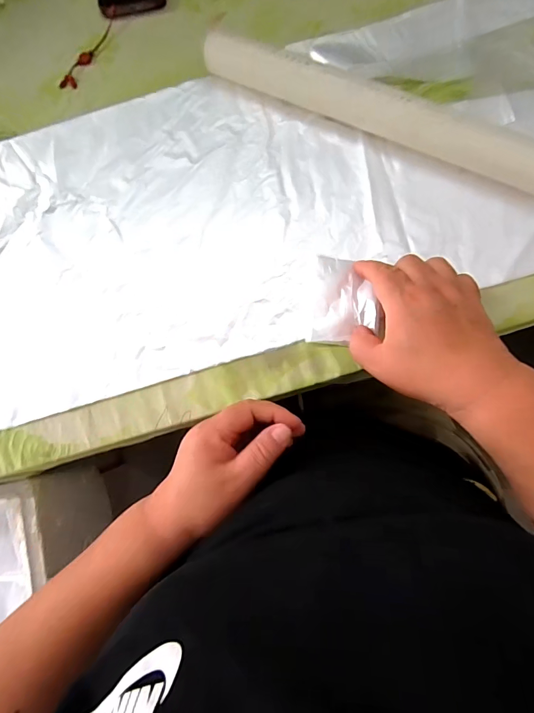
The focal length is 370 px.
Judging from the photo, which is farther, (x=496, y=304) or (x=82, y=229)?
(x=82, y=229)

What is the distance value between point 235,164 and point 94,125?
0.542ft

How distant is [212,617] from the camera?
175 millimetres

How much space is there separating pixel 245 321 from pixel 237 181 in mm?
147

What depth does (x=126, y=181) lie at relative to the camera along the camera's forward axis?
390mm

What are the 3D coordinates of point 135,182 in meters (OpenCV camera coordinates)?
(-0.139, -0.183, 0.389)

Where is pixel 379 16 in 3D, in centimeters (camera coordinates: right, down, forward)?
(12.0, -36.2, 39.3)

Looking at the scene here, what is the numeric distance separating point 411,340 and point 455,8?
378 mm

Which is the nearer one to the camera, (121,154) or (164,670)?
(164,670)

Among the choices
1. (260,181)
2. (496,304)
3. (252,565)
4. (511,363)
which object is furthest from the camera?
(260,181)

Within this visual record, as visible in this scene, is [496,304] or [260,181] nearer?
[496,304]

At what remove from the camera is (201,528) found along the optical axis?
27.4 cm

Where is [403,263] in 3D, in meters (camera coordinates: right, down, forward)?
(0.117, -0.080, 0.316)

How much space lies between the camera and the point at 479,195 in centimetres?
35.5

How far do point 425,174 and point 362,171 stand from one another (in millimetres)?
61

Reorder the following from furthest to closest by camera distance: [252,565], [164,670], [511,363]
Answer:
[511,363], [252,565], [164,670]

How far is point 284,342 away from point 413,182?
20.2 centimetres

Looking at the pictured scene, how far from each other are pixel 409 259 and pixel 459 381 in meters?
0.12

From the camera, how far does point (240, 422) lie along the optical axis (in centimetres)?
29.6

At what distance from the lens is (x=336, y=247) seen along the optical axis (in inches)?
14.34

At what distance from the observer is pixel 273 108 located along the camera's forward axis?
387 millimetres

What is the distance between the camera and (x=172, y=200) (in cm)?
38.4

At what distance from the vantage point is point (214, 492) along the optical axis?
272 millimetres
